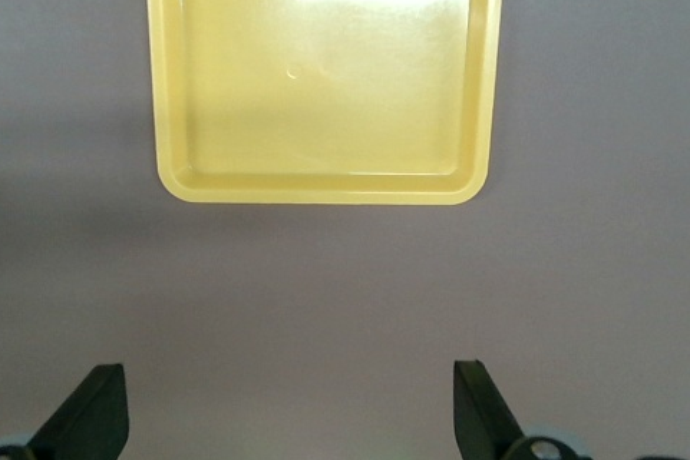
Input: How far forward until the jaws are level with the yellow tray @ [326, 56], in centimetres? Tell me briefly.
Output: The yellow tray: 41.2cm.
Input: Looking down from my wrist, is the yellow tray off to my left?
Output: no
